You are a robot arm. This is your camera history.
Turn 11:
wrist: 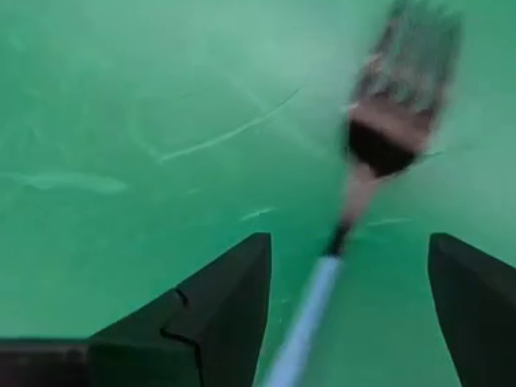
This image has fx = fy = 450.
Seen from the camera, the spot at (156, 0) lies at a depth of 15.6 centimeters.
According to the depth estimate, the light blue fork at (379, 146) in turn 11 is 14.5 centimeters from the camera.
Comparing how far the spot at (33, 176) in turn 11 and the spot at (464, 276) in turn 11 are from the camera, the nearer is the spot at (464, 276) in turn 11.
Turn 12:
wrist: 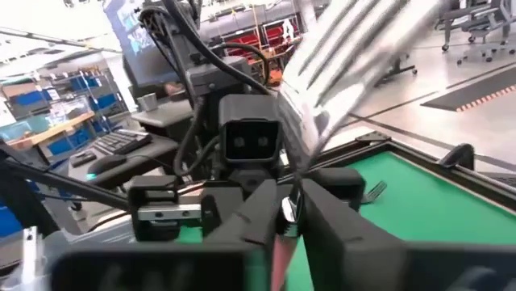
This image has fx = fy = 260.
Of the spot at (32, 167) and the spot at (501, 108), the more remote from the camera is the spot at (501, 108).
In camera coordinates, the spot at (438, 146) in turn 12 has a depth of 207.2 centimeters.
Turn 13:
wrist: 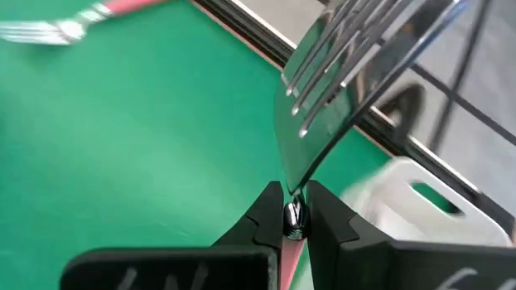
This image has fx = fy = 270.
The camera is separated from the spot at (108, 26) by 30.0 centimeters.
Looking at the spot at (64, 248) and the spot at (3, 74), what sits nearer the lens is the spot at (64, 248).
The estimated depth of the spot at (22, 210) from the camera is 22.3 centimeters.
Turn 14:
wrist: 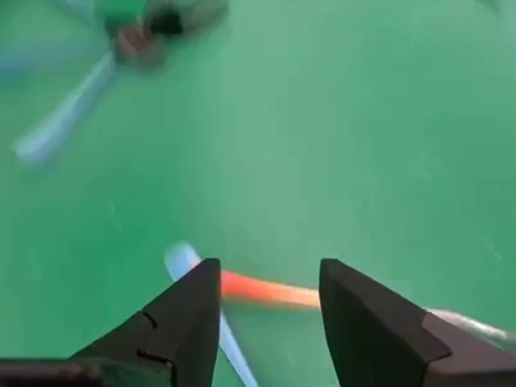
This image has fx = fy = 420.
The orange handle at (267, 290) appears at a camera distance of 21.6 centimeters.
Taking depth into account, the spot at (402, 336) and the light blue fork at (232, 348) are 14.8 centimeters apart.
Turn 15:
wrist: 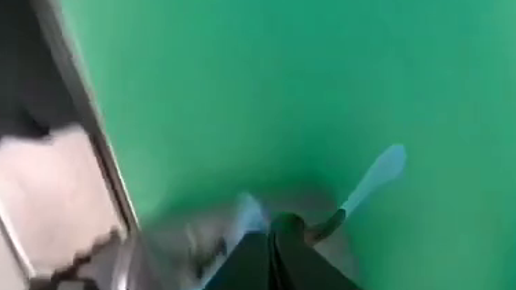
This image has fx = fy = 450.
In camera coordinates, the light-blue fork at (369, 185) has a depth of 33.4 centimeters.
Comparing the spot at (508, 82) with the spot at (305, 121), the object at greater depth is the spot at (305, 121).
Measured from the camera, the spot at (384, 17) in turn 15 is 29.3 centimeters away.
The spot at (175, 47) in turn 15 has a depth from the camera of 35.2 centimeters.
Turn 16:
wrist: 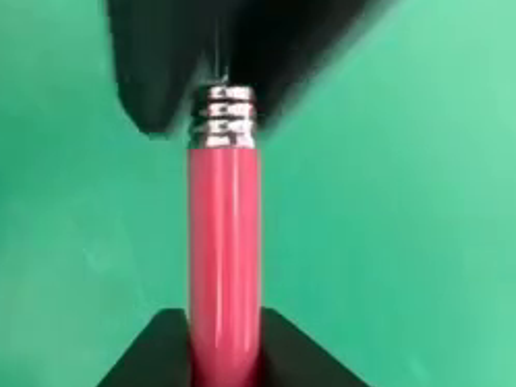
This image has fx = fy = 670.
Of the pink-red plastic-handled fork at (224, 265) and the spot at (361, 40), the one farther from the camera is the spot at (361, 40).
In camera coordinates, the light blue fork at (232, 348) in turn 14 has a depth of 20.1 centimeters.
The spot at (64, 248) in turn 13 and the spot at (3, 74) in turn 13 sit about 17.5 centimeters from each other.
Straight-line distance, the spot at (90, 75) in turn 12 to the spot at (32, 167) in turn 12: 437.9 centimeters.
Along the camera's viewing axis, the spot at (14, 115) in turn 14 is 29.5 centimeters out.
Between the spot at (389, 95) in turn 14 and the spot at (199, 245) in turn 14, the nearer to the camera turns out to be the spot at (199, 245) in turn 14.
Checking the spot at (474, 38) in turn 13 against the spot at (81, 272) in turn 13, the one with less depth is the spot at (81, 272) in turn 13.
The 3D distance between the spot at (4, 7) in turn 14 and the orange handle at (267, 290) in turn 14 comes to 35.2 centimeters.
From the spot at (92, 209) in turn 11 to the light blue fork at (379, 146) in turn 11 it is 10.1 centimeters.
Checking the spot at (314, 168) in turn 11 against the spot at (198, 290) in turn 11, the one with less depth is the spot at (198, 290) in turn 11.
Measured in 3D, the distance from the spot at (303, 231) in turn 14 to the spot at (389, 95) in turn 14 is 11.6 centimeters.
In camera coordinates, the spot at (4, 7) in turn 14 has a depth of 36.5 centimeters.
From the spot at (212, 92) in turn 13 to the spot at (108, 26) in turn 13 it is 13.6 centimeters.
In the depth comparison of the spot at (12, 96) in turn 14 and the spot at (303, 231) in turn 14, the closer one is the spot at (303, 231) in turn 14.
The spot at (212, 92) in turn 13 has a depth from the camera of 30.2 centimeters.
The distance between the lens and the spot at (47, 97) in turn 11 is 16.3 centimeters.
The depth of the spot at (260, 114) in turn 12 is 20.2 centimeters.
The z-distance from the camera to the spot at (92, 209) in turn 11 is 16.3 centimeters.
